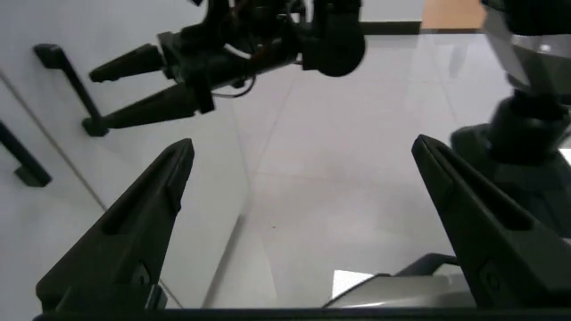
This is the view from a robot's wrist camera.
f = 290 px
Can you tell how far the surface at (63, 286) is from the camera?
6.5 cm
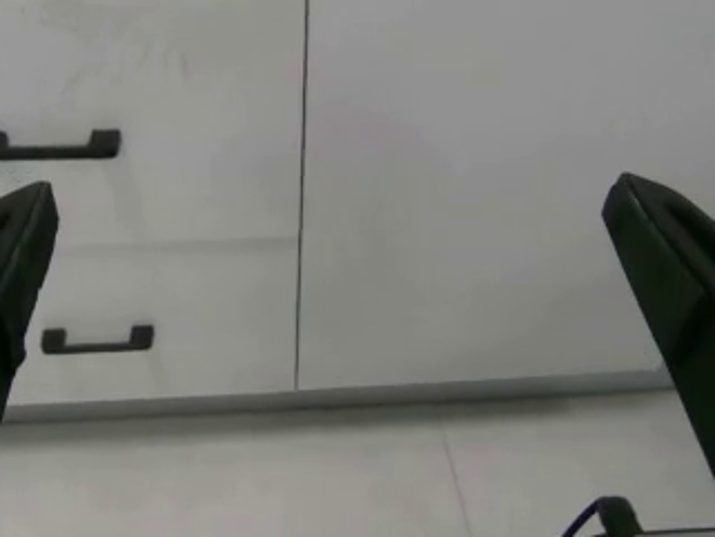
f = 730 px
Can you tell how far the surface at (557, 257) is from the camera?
67.5 cm
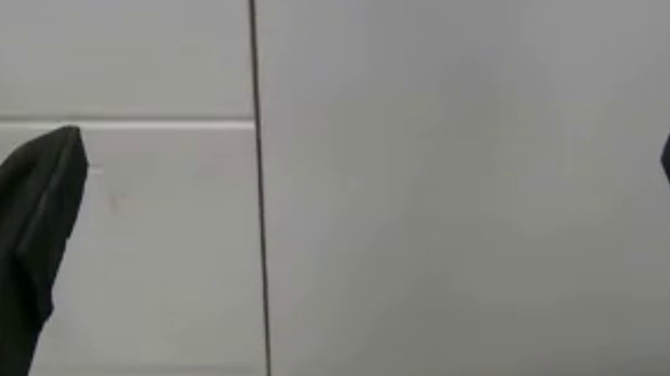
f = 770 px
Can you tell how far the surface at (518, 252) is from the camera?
48.1 cm
